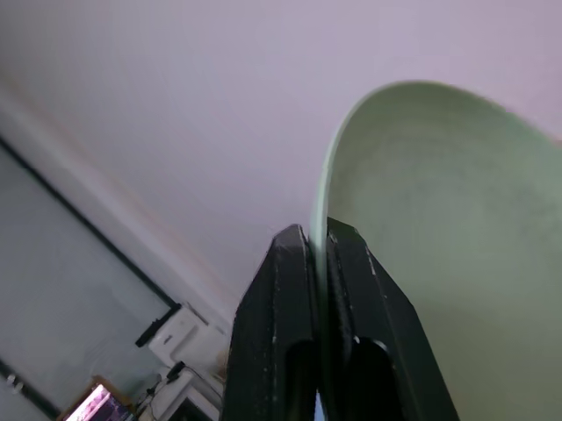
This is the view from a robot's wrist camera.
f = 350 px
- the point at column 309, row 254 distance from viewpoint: 7.6cm.
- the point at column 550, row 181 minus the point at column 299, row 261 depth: 9.5cm.
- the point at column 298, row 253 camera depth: 7.3cm.
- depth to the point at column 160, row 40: 83.1cm.
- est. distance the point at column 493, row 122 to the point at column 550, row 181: 4.3cm.
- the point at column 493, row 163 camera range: 16.5cm.
